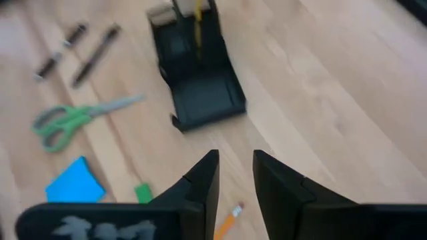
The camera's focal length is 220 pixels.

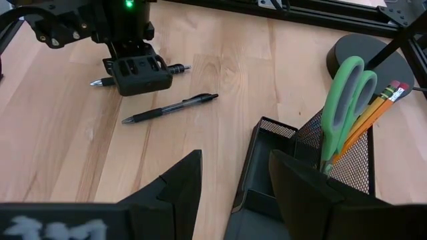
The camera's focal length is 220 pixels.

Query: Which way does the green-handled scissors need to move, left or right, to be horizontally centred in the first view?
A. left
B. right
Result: B
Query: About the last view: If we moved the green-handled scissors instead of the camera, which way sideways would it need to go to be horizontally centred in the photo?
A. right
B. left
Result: B
